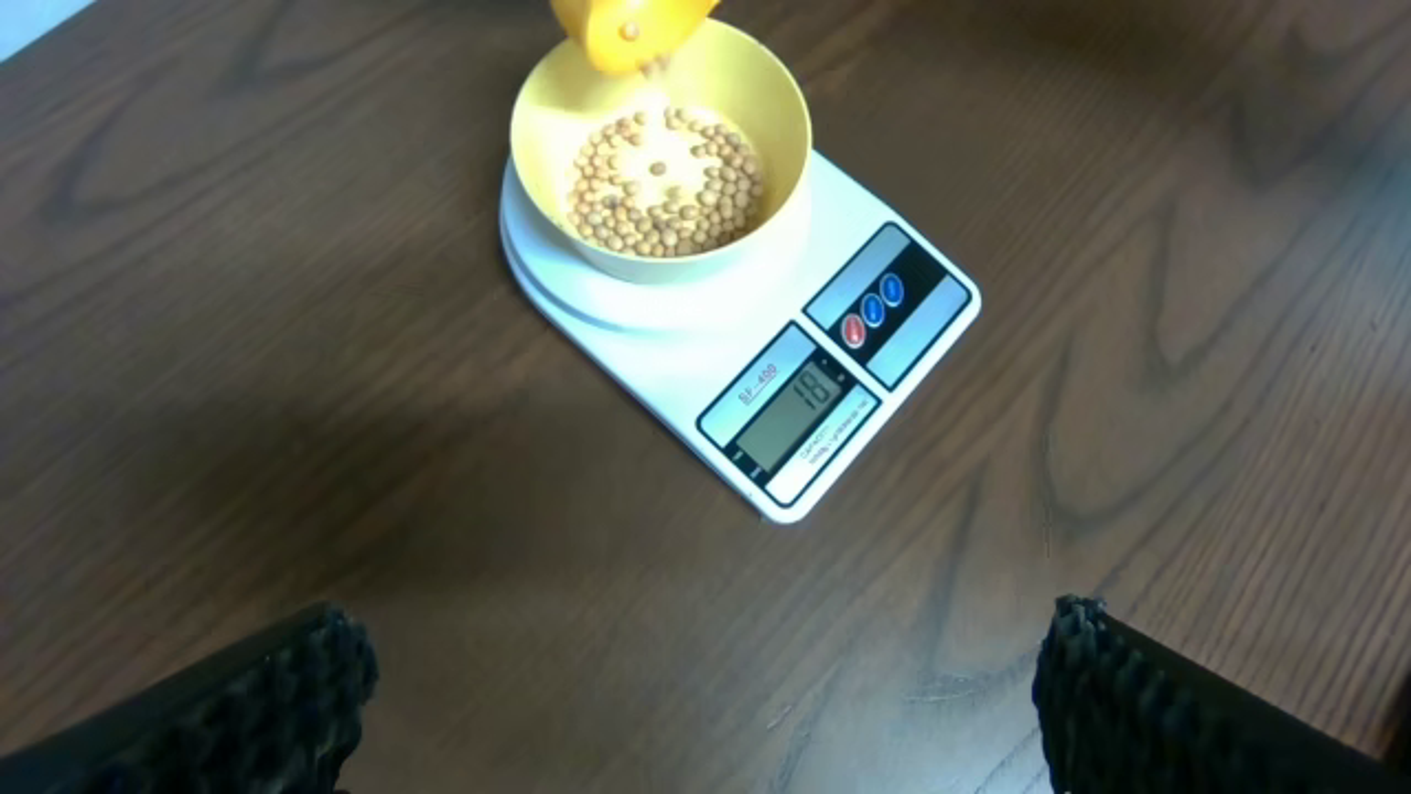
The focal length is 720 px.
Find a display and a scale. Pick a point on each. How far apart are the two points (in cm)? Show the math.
Display: at (805, 398), depth ≈ 31.7 cm
Scale: at (777, 353), depth ≈ 32.0 cm
Offset across the image ≈ 2.3 cm
Depth offset = 32.0 - 31.7 = 0.3 cm
Distance = √(offset across the image² + depth offset²) = √(2.3² + 0.3²) = 2.3 cm
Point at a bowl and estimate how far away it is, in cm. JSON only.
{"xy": [728, 76], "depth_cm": 31.3}
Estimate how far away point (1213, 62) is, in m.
0.415
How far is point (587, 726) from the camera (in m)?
0.286
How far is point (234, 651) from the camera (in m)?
0.074
